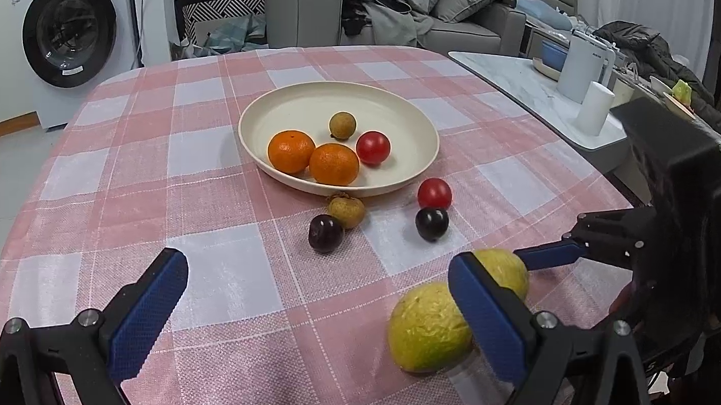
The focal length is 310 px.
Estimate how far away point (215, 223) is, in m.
0.27
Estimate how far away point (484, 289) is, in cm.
8.2
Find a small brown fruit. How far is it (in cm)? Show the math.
Pixel: (349, 210)
Edges: (332, 196), (360, 222)
Size in pixels = sqrt((360 - 332)^2 + (222 - 196)^2) = 38 px
Actual size: about 3.4 cm
Distance from the camera = focal length * actual size / size in pixels = 310 * 3.4 / 38 = 27.7 cm
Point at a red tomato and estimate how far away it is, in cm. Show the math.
Pixel: (371, 146)
Edges: (360, 136), (384, 159)
Size in pixels = sqrt((384 - 360)^2 + (159 - 136)^2) = 33 px
Actual size: about 3.6 cm
Distance from the camera = focal length * actual size / size in pixels = 310 * 3.6 / 33 = 33.8 cm
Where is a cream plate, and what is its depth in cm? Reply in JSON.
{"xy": [304, 107], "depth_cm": 42.7}
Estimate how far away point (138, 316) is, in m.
0.07
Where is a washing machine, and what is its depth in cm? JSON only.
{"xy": [87, 34], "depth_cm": 114.9}
